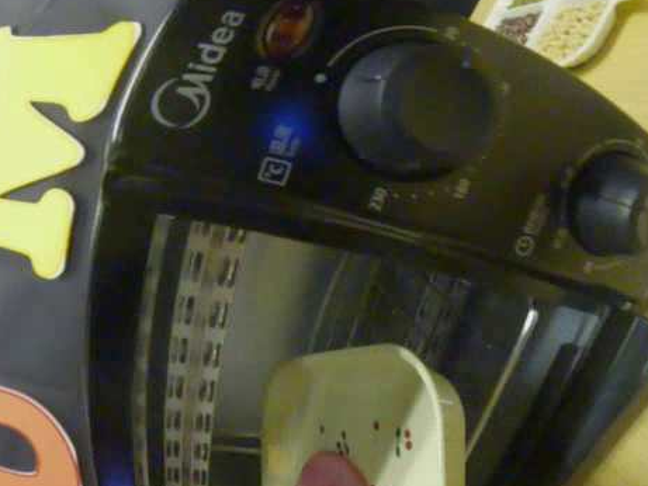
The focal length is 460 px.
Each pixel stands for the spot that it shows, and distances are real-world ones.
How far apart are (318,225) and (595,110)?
0.089 metres

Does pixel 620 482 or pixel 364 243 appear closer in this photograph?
pixel 364 243

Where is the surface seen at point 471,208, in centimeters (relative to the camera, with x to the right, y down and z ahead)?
(3.6, -1.1, 10.9)

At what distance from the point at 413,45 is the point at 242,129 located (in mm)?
41

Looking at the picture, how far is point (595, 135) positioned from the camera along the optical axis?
11.3 cm

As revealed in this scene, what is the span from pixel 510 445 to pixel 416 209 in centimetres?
14.7

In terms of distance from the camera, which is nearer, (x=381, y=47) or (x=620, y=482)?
(x=381, y=47)

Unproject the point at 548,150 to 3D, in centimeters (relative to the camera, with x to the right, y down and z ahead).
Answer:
(5.9, -3.1, 11.0)

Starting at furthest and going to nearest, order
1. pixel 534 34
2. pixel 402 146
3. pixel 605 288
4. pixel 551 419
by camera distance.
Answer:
pixel 534 34 > pixel 551 419 > pixel 605 288 > pixel 402 146

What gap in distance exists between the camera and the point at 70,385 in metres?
0.510

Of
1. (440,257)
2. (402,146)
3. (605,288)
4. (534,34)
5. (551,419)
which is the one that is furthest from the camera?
(534,34)

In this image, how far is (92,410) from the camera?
0.105 meters

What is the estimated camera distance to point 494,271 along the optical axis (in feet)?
0.387

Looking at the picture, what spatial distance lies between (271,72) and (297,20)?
15 mm

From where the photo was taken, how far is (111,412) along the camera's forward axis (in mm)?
107

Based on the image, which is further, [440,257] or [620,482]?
[620,482]

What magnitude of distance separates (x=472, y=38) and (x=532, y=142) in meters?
0.036

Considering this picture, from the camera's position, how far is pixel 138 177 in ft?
0.295

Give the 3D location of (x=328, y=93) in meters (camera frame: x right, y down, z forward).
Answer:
(-0.001, -0.037, 0.093)

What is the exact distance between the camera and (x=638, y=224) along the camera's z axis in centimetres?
10.1

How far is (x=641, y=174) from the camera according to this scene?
10.2cm

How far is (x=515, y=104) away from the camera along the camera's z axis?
0.341 feet

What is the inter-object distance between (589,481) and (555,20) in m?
0.331
